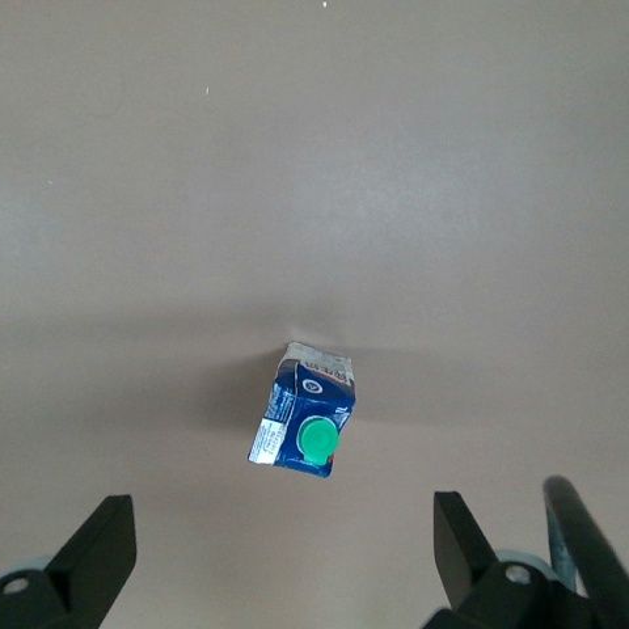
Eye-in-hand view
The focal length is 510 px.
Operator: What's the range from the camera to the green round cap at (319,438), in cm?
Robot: It's 39.8 centimeters away.
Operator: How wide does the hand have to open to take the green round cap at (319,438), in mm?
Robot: Maybe 31 millimeters.
